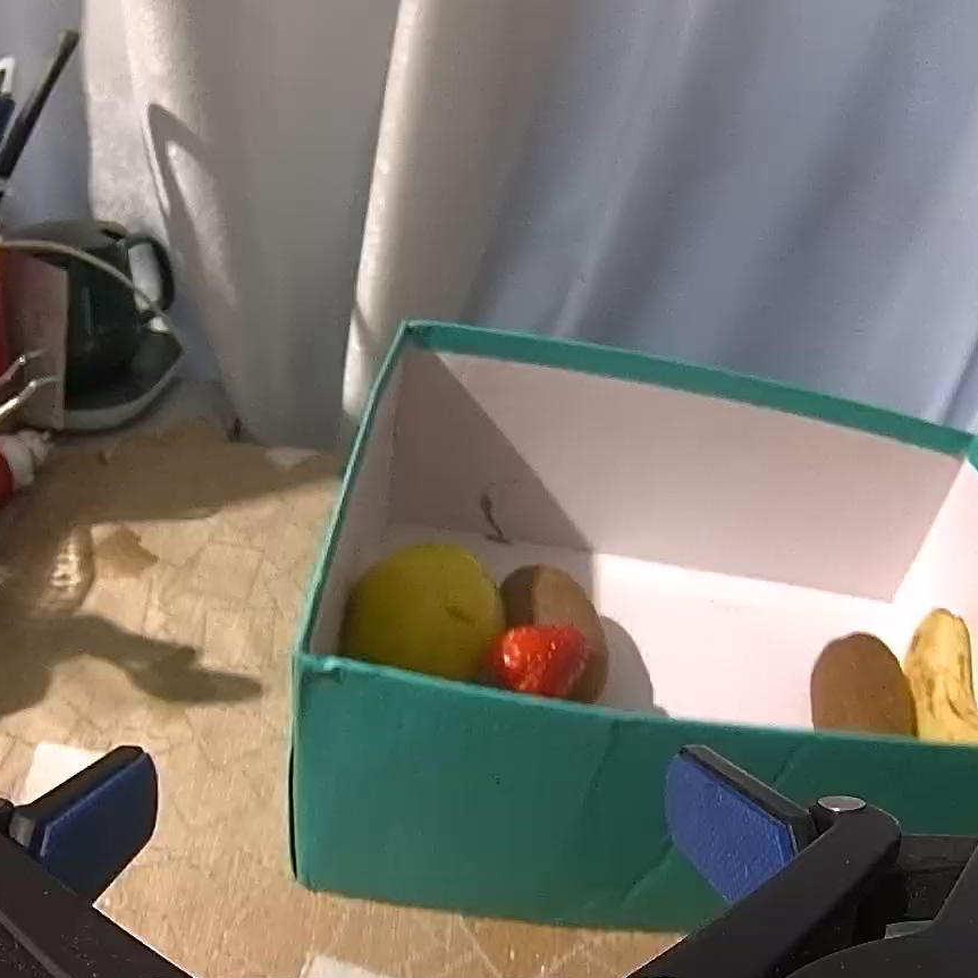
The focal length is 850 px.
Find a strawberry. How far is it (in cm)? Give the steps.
Position in the image: (533, 658)
Edge pixels: (487, 652), (586, 664)
Size in the image = √((586 − 487)² + (664 − 652)²) = 100 px
True size ≈ 3.6 cm
Depth = focal length × true size ÷ size in the image = 850 × 3.6 ÷ 100 = 30.6 cm
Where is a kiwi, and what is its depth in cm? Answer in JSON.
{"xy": [540, 596], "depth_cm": 33.0}
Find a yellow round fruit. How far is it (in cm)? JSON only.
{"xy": [427, 606], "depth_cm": 29.5}
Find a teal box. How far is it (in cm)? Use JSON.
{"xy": [735, 524], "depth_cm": 39.4}
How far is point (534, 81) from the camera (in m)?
0.411
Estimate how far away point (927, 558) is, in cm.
38.0
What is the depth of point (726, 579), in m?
0.411
